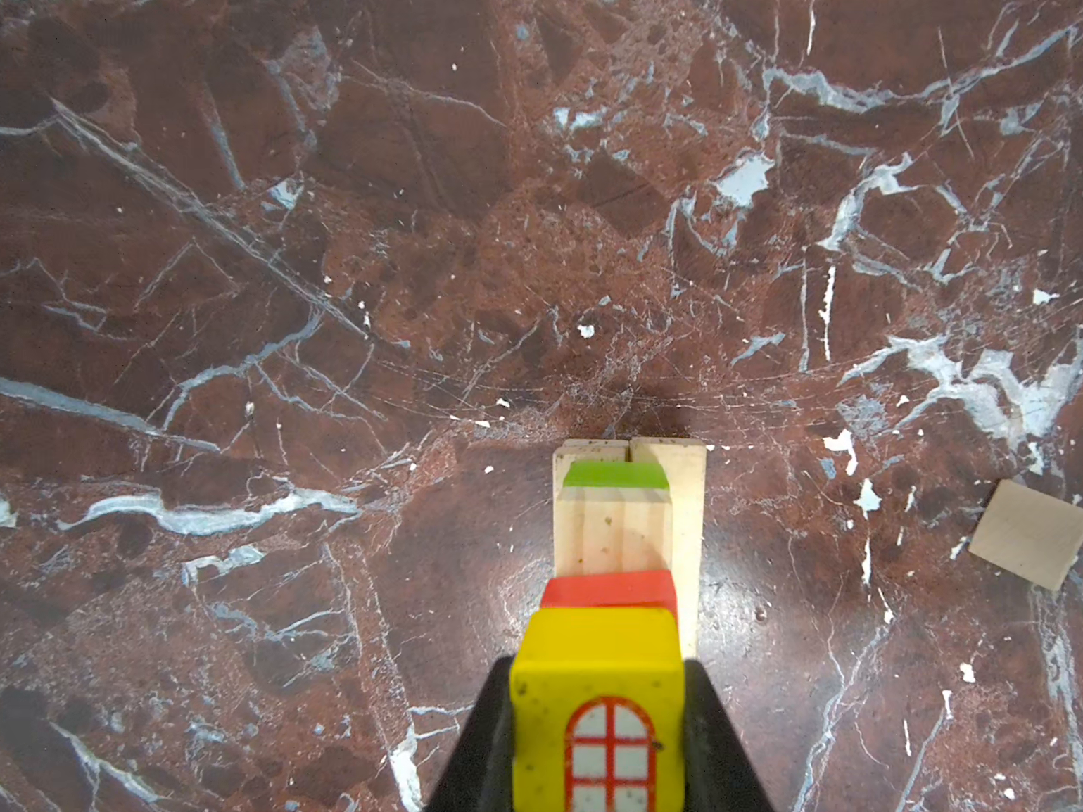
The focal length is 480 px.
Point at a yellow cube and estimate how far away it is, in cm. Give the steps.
Position in the image: (595, 678)
Opposite edges: (514, 719), (682, 719)
Apparent span = 682 − 514 = 168 px
True span ≈ 2.7 cm
Depth = focal length × true span ÷ apparent span = 480 × 2.7 ÷ 168 = 7.7 cm
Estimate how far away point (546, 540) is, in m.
0.193
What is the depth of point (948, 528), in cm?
18.9
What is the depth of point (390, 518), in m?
0.194
